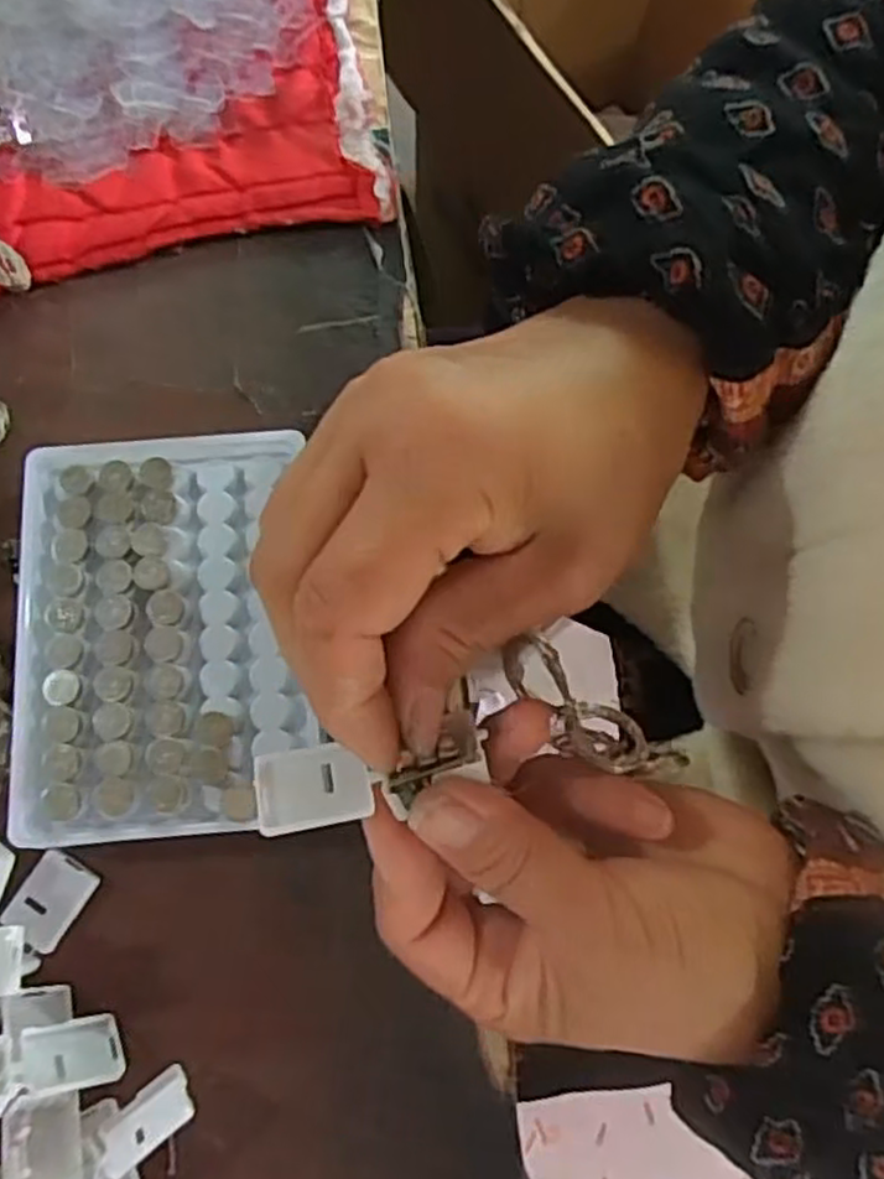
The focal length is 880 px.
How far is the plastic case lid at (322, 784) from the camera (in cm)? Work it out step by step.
Edges: (255, 798), (374, 777)
Actual size: about 2.9 cm
Apparent size = sqrt((374 - 255)^2 + (798 - 777)^2) = 121 px
Depth = focal length * actual size / apparent size = 880 * 2.9 / 121 = 21.1 cm
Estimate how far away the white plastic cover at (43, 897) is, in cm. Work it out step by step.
Edges: (81, 863), (25, 943)
Actual size: about 3.1 cm
Apparent size = sqrt((81 - 25)^2 + (943 - 863)^2) = 98 px
Depth = focal length * actual size / apparent size = 880 * 3.1 / 98 = 27.8 cm
